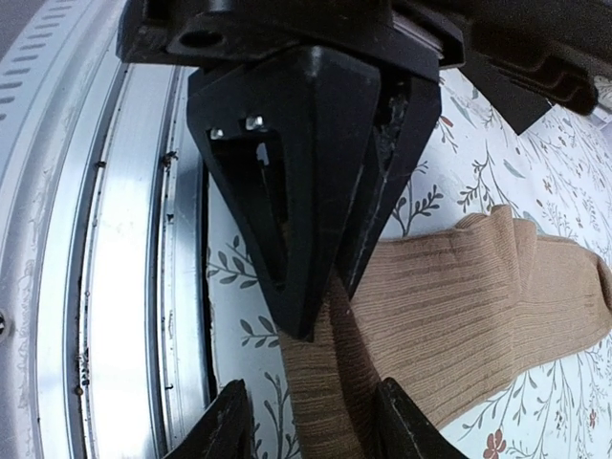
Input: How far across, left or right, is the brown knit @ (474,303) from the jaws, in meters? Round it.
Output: 0.08 m right
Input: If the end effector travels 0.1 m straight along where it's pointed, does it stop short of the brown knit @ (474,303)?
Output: no
